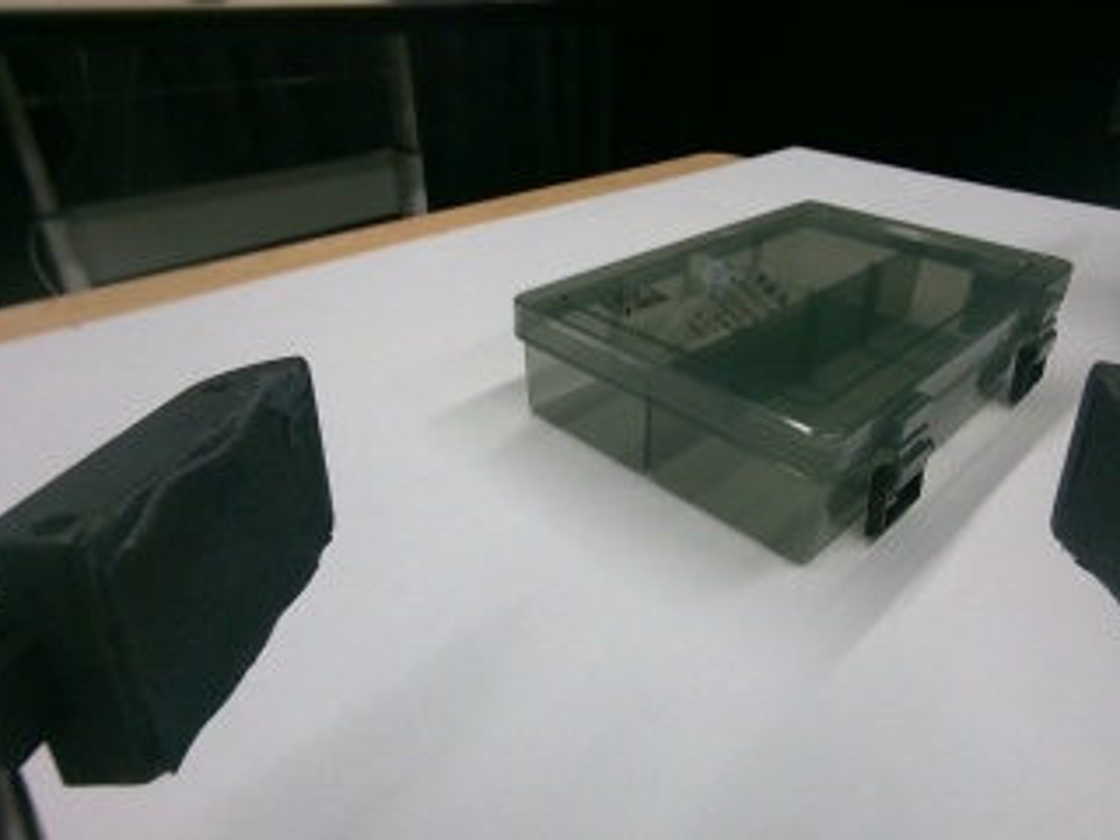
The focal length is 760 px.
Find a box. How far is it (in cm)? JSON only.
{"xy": [796, 358], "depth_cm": 30.8}
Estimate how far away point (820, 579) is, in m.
0.220
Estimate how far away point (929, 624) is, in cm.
20.6
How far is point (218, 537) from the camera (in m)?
0.069
